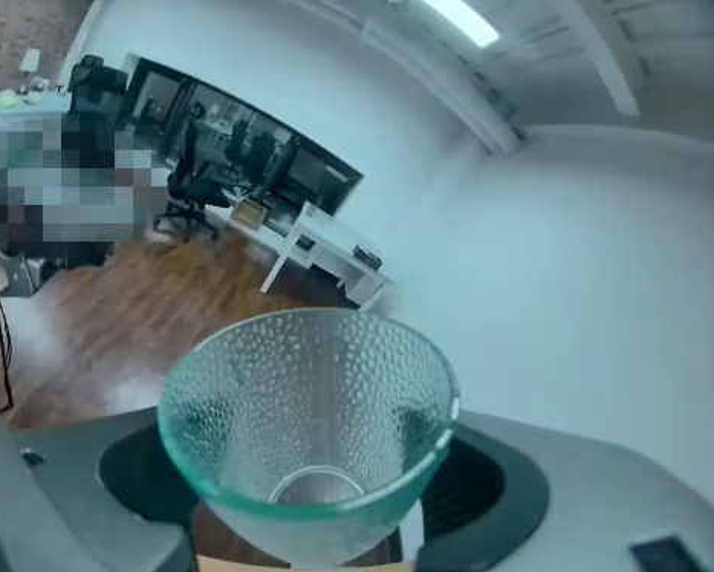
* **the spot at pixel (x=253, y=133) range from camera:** 76.9 in
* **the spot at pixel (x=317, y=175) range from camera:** 92.0 in
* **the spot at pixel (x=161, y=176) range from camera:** 71.9 in
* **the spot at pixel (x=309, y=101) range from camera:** 69.4 in
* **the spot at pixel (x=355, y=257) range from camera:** 63.8 in
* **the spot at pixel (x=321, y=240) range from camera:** 59.7 in
